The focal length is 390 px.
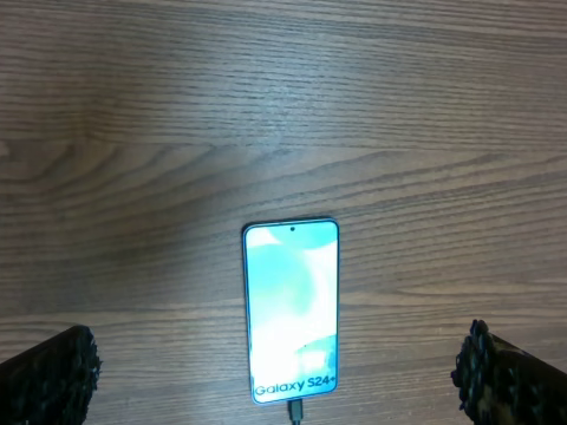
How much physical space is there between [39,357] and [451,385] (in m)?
0.39

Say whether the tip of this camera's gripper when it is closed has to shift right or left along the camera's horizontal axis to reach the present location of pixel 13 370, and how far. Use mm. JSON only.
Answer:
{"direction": "left", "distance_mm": 49}

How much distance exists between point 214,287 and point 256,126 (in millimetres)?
126

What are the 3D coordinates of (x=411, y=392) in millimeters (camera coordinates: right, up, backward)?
(123, -173, -366)

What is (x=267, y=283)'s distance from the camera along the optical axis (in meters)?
0.30

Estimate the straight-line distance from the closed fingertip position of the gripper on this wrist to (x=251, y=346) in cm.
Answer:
22.6

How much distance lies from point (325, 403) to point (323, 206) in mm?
184

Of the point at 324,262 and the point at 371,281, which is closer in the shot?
the point at 324,262

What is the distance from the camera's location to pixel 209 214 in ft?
0.93

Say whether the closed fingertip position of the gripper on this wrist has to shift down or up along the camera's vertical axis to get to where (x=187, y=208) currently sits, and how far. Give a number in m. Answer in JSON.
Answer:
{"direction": "up", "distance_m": 0.037}

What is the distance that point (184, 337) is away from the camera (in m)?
0.30

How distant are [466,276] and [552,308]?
0.12 m

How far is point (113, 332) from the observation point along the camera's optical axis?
289 mm

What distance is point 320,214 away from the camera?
0.30 m

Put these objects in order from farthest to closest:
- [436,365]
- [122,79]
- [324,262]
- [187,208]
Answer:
[436,365] > [324,262] > [187,208] > [122,79]

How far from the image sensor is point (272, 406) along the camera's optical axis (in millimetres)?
335

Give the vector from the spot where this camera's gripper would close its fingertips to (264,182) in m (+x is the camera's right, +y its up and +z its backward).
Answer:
(-0.014, 0.056, -0.192)

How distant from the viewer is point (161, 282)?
288 millimetres

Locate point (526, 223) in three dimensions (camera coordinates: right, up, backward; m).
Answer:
(0.222, -0.010, -0.348)

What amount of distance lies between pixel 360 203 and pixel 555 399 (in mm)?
247

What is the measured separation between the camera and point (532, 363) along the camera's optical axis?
0.243 feet

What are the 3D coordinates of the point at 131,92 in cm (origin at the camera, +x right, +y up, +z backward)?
(-10.1, 8.0, -25.4)

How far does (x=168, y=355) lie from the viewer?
30.3 cm

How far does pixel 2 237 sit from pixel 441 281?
0.34 metres

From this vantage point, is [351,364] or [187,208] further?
[351,364]

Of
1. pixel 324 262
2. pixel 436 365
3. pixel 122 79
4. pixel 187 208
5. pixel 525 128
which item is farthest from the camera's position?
pixel 436 365

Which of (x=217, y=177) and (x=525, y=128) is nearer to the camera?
(x=217, y=177)
